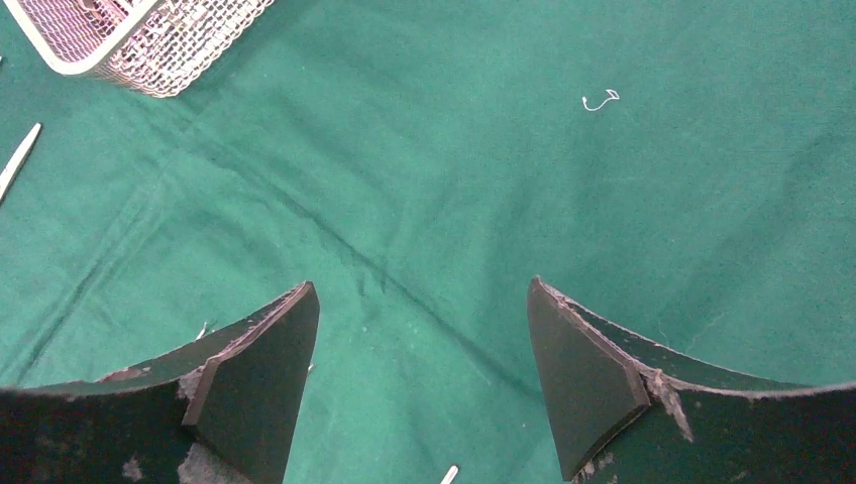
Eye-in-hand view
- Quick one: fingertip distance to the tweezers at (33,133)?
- Right now, the tweezers at (33,133) are 363 millimeters from the gripper tips.
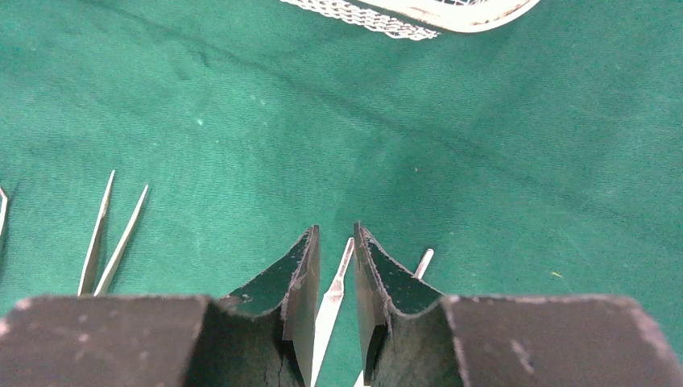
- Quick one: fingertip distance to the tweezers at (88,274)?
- Right now, the tweezers at (88,274) are 135 millimeters from the gripper tips.
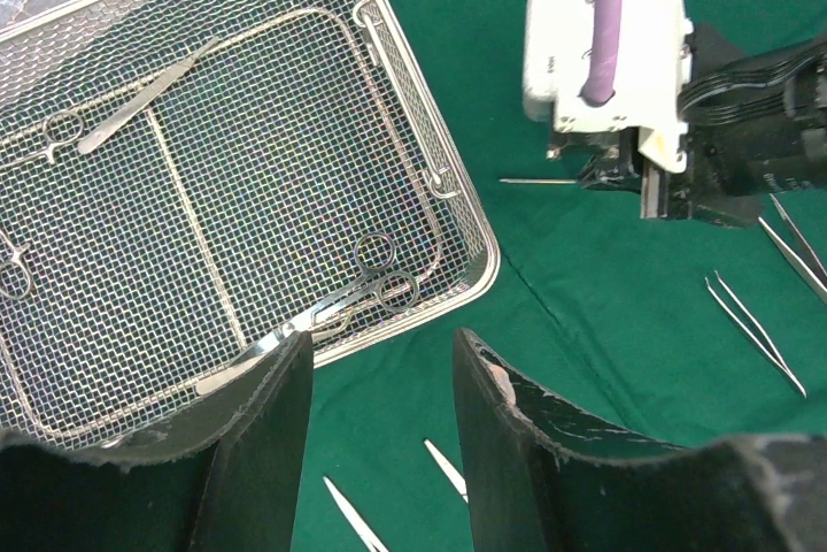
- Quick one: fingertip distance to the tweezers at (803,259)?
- Right now, the tweezers at (803,259) are 338 millimeters from the gripper tips.
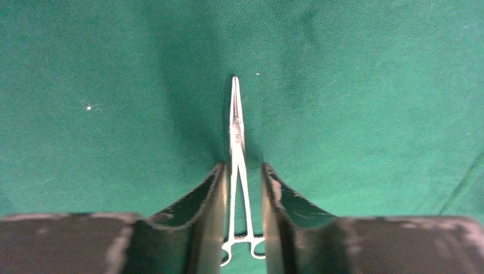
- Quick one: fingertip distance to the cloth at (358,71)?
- Right now, the cloth is 84 millimeters from the gripper tips.
